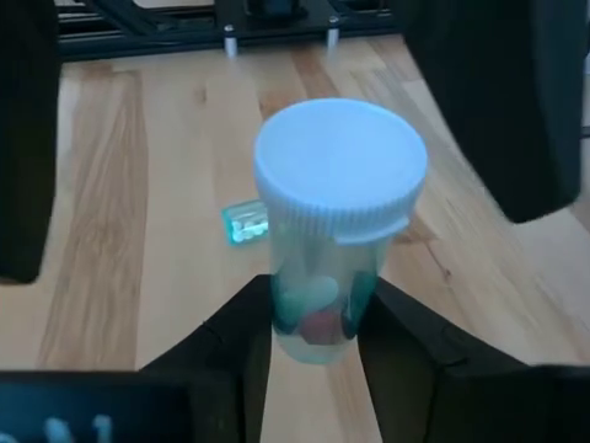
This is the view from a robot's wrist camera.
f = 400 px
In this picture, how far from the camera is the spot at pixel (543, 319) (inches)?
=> Maybe 8.0 inches.
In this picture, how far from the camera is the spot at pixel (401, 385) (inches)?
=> Maybe 2.8 inches.
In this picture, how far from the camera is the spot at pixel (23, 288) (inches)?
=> Maybe 8.2 inches.
